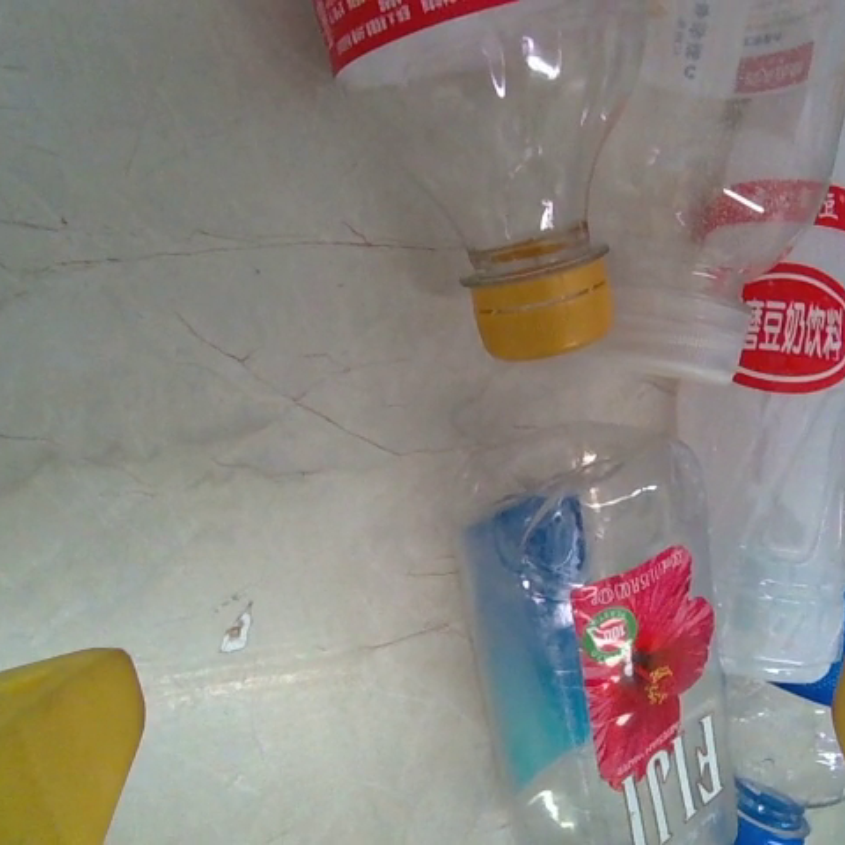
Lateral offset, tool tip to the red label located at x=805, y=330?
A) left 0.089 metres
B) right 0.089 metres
B
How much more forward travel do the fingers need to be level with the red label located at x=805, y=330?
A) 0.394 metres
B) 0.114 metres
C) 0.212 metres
B
